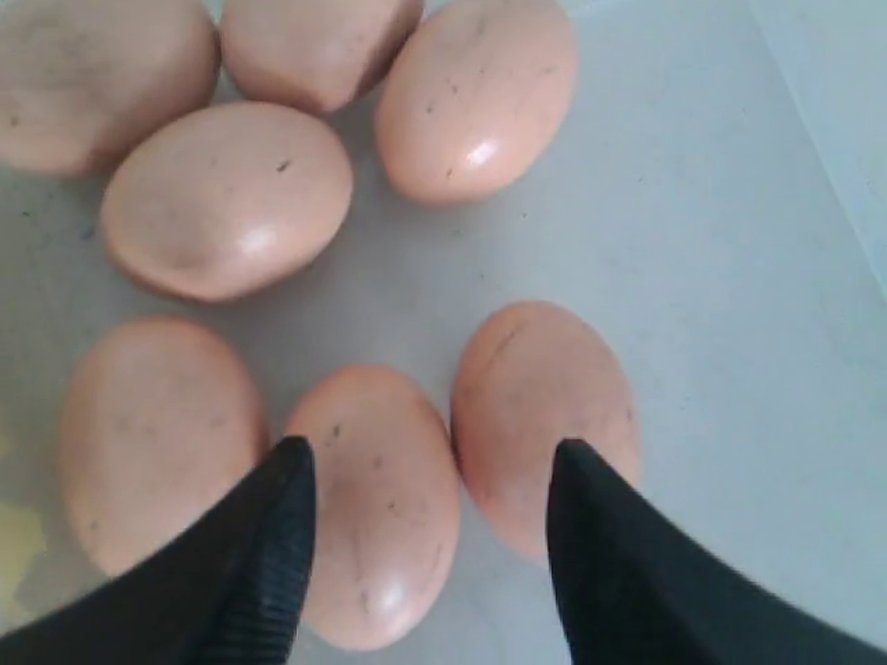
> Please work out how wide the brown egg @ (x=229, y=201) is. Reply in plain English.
roughly 54mm
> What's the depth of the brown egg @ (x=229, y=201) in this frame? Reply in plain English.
The camera is 141mm from the brown egg @ (x=229, y=201).
